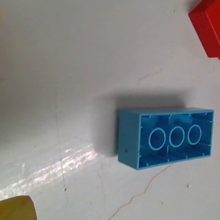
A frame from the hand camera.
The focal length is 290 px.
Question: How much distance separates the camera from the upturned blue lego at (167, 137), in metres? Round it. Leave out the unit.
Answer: 0.17

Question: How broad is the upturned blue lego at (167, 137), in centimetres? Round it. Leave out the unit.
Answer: 3

